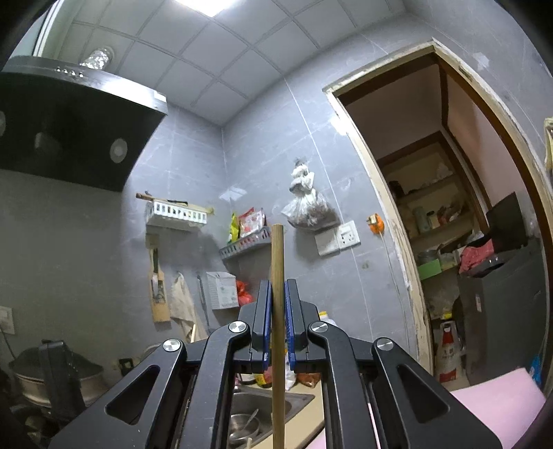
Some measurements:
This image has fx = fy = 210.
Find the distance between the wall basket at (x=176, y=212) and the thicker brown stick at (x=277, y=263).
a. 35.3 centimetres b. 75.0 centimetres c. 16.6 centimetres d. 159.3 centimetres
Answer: b. 75.0 centimetres
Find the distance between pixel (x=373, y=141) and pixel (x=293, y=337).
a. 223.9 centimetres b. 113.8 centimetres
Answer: a. 223.9 centimetres
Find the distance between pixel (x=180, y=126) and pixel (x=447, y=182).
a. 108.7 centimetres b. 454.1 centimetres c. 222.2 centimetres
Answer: c. 222.2 centimetres
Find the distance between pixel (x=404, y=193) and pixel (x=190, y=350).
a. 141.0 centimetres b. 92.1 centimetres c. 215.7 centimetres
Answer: c. 215.7 centimetres
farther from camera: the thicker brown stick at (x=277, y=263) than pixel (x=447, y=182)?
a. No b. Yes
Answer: a. No
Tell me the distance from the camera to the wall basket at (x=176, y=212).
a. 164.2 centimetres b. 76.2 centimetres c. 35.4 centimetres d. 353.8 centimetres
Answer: b. 76.2 centimetres
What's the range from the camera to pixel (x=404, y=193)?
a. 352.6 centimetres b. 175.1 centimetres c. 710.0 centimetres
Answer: b. 175.1 centimetres
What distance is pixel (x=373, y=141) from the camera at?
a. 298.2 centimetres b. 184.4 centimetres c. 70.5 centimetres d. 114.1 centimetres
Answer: b. 184.4 centimetres
